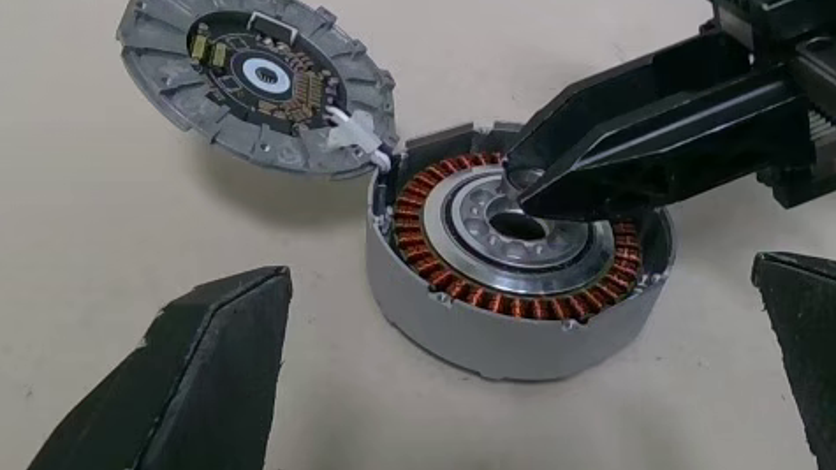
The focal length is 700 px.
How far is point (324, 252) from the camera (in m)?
0.21
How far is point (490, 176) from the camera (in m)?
0.22
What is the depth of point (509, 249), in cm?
19.3
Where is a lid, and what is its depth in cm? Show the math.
Location: (254, 69)
Edge pixels: (127, 8), (397, 138)
Span in pixels = √((397 - 127)² + (138 - 8)²) = 300 px
Actual span ≈ 8.4 cm
Depth = focal length · actual span / span in pixels = 700 · 8.4 / 300 = 19.6 cm
